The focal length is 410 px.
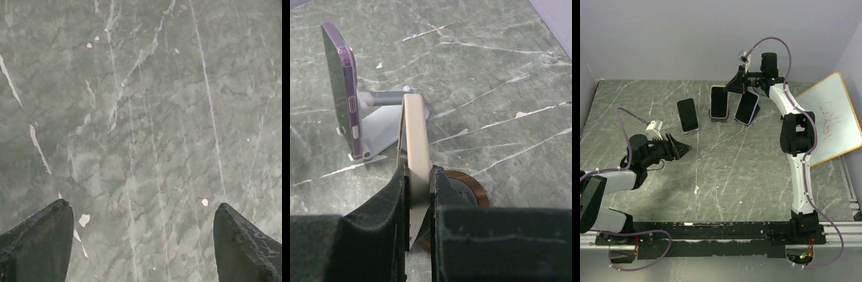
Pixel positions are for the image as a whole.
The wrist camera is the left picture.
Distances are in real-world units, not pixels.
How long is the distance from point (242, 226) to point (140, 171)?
17.4 centimetres

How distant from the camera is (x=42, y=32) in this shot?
267 millimetres

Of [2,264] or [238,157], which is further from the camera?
[238,157]

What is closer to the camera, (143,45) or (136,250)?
(136,250)

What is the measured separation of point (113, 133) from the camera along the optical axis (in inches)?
11.02

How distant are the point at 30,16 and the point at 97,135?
0.281ft

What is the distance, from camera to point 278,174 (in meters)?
0.404

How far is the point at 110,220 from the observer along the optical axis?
0.842 feet

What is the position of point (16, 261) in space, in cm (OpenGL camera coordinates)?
(-2.8, -2.7, -9.2)

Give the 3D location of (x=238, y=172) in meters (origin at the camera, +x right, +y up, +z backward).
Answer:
(0.087, -0.028, -0.361)

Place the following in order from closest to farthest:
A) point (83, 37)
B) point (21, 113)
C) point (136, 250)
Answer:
point (21, 113), point (136, 250), point (83, 37)

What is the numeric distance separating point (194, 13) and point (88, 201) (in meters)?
0.226

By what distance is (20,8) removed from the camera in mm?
262

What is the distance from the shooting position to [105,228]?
25.2 cm

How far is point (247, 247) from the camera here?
0.322 feet

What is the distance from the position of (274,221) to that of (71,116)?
22.3cm

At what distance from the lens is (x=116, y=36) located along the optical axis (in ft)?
1.024

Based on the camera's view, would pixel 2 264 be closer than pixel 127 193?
Yes

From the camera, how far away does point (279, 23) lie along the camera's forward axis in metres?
0.514

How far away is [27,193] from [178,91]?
0.163 meters

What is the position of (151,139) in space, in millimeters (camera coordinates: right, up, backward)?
(8, 1, -302)

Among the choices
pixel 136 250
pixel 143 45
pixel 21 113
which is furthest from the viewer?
pixel 143 45

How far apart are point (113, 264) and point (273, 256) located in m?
0.170
